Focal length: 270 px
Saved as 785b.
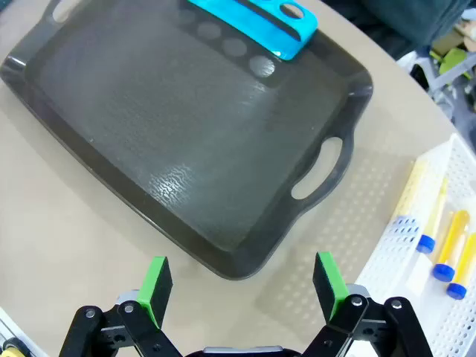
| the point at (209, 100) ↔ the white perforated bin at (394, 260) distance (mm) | 251 |
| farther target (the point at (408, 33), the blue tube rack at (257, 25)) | point at (408, 33) |
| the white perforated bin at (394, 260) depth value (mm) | 231 |
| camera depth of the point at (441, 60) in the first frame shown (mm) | 1514 |
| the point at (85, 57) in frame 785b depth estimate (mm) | 257 |
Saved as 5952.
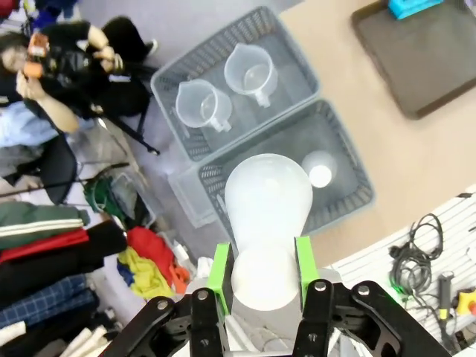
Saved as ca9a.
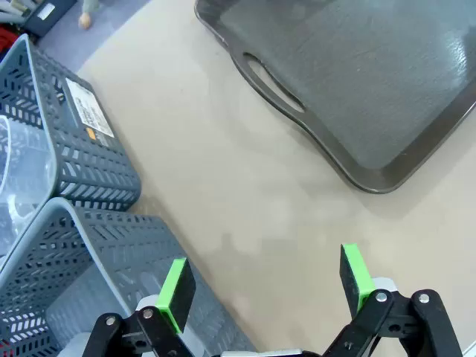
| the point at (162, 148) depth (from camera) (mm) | 279 |
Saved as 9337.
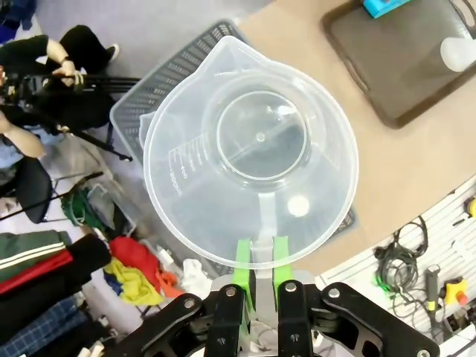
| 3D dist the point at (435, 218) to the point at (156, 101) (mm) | 847 |
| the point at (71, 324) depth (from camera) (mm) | 952 |
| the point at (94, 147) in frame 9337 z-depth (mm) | 1700 |
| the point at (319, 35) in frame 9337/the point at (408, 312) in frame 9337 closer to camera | point at (319, 35) in frame 9337 |
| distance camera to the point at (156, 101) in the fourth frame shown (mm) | 585 |
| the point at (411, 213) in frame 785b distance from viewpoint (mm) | 252 |
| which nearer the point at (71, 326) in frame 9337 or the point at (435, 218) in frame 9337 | point at (435, 218) in frame 9337 |
